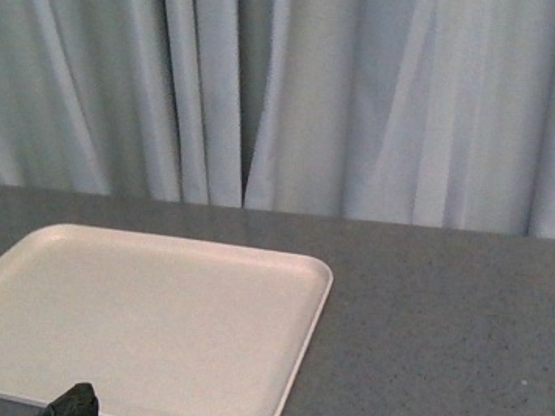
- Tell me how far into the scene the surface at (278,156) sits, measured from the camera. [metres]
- roughly 0.643 metres
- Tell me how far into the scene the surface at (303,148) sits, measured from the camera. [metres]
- roughly 0.639 metres
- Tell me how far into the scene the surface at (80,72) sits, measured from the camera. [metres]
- roughly 0.668 metres
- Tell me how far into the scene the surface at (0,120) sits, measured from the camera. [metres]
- roughly 0.730 metres
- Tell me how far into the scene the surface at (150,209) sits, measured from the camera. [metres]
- roughly 0.693 metres
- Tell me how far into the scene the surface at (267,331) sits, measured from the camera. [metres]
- roughly 0.489 metres
